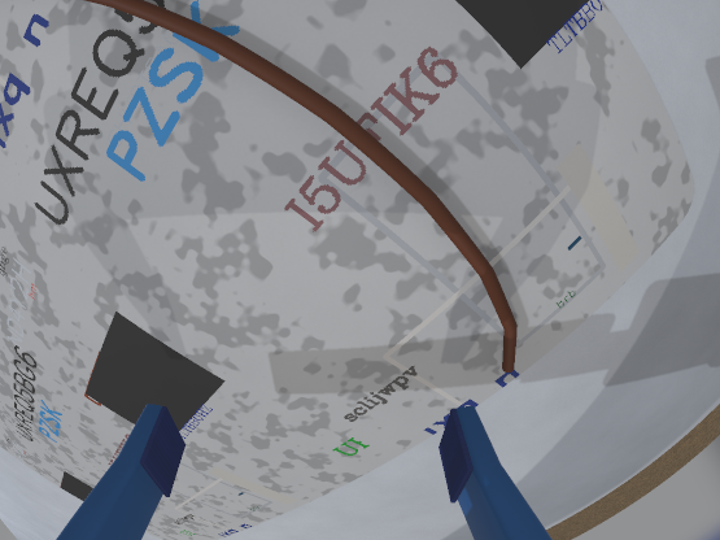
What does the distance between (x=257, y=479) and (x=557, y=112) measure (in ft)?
0.615

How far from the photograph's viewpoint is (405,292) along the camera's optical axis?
0.100m

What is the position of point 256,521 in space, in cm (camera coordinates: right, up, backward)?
(-6.2, -15.5, -17.8)

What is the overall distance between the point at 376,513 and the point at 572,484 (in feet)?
0.434

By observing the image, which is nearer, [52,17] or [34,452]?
[52,17]

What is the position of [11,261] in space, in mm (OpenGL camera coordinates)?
(-126, 4, -87)

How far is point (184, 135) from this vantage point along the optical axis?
0.076 meters

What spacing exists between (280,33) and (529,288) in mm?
96

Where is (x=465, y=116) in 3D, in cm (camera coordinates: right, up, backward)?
(2.5, 3.6, -7.7)

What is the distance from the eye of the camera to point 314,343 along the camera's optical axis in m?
0.107

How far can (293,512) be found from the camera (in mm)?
171

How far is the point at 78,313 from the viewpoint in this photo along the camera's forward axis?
0.325 ft

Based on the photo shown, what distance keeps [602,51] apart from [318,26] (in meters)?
0.072

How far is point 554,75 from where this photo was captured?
72 millimetres

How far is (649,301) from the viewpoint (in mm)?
108

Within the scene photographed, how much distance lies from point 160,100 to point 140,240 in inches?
1.55

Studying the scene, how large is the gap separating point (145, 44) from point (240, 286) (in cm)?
6.9

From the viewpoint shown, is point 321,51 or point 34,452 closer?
point 321,51

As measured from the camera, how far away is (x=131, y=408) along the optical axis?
12.3 centimetres

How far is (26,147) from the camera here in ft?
0.230
